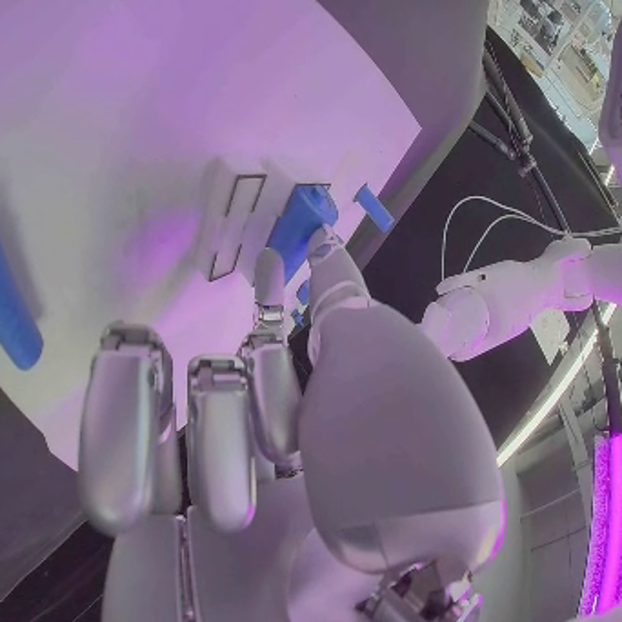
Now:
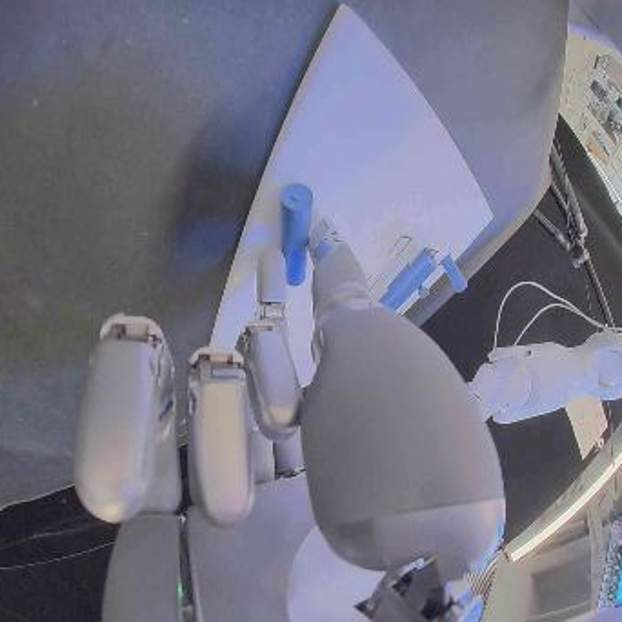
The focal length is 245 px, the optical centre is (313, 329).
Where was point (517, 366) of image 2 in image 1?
[471, 295]
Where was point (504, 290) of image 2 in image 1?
[447, 210]
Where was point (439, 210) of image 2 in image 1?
[323, 121]
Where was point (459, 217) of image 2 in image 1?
[367, 130]
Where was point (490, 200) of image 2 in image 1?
[412, 104]
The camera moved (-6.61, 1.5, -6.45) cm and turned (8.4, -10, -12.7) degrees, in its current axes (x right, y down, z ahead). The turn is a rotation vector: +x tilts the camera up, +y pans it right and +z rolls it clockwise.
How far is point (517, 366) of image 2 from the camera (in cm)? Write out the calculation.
Same point in image 1: (471, 295)
Lens distortion: too large to triangulate
Depth ≈ 33.8 cm
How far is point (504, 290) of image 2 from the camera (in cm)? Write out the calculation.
Same point in image 1: (447, 210)
Lens distortion: too large to triangulate
Depth ≈ 63.9 cm
